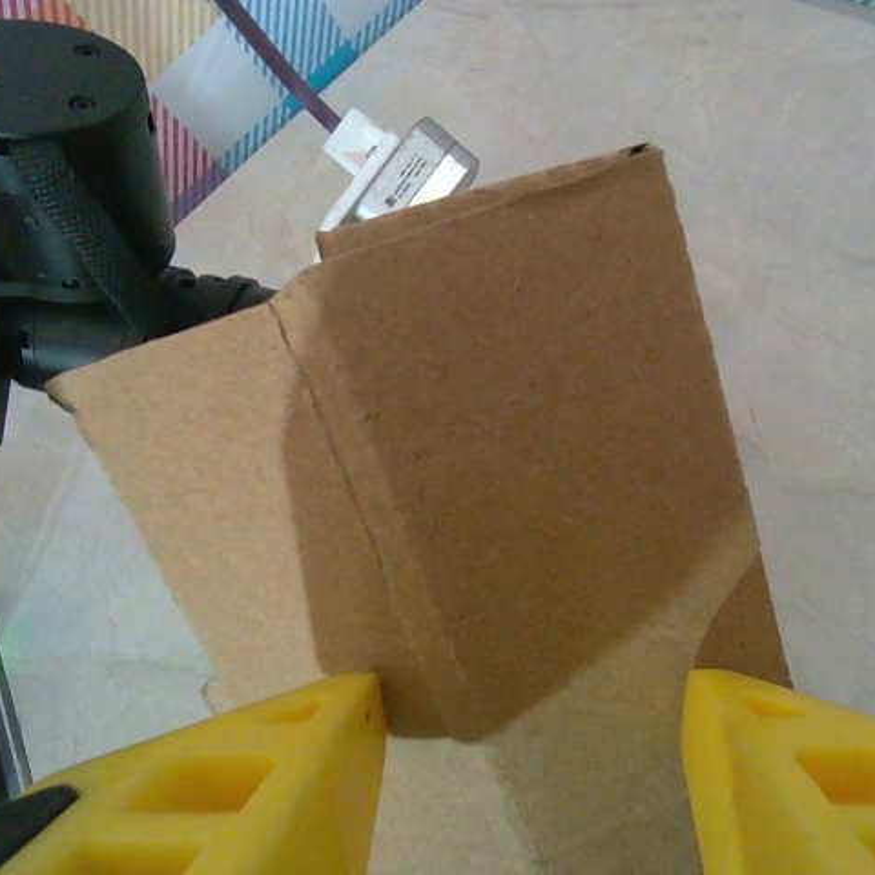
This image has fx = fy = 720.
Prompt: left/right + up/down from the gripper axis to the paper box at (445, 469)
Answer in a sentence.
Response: It's 0.4 inches to the left and 1.3 inches up in the gripper's frame.

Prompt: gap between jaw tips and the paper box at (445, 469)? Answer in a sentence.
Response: Measured at the fingertips, my distance to the paper box at (445, 469) is 1.4 inches.

